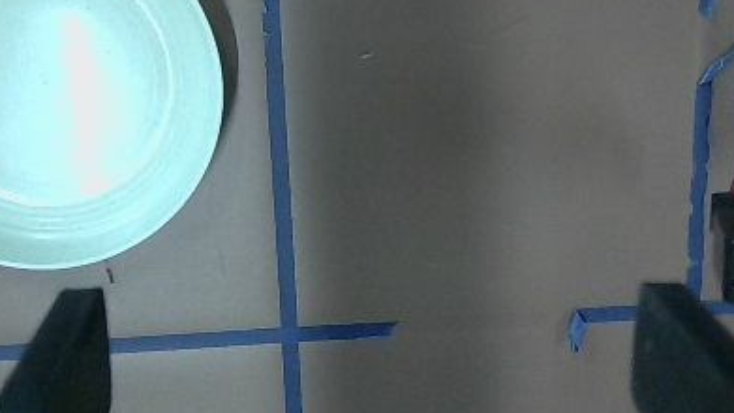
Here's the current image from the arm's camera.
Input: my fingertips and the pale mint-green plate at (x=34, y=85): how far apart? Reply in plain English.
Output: Distance is 35.7 centimeters.
